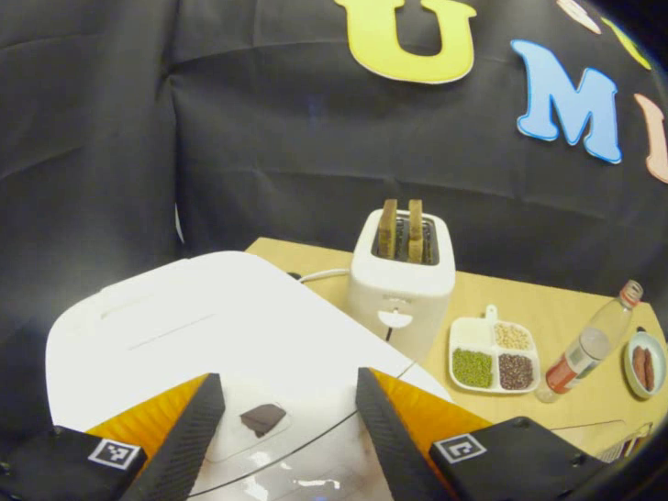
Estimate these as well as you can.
Give me the difference in range between the divided dish located at (511, 336) and the white toaster located at (401, 284), the first being farther. In cm, please. Along the viewing axis, the divided dish located at (511, 336) lies beyond the white toaster located at (401, 284) by 8.5 cm.
Give me the difference in range between pixel (93, 72) and pixel (245, 435), the first being farther. In cm, please. Along the viewing axis, pixel (93, 72) lies beyond pixel (245, 435) by 31.3 cm.
I need to know if pixel (515, 228) is closer than 160 cm to the camera. Answer yes or no. yes
Which sits closer to the camera, pixel (83, 147) or pixel (254, 47), in this frame? Of pixel (83, 147) and pixel (254, 47), the one in front from the camera's view is pixel (83, 147).
how far is it pixel (93, 72) to the divided dish located at (511, 336)
In cm, please. Measured in 3D, the distance from pixel (93, 72) to the divided dish located at (511, 336) is 118.7 cm.
Could you estimate how far pixel (284, 121) is from the camera (cm)? Looking through the camera, pixel (284, 121) is about 68.6 cm away.
